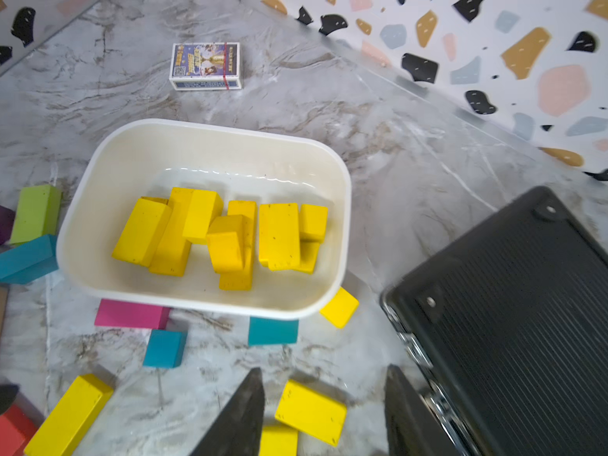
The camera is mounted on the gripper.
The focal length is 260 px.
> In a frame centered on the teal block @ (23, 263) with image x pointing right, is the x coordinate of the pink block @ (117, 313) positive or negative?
Positive.
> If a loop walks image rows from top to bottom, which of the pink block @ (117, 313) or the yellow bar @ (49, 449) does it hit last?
The yellow bar.
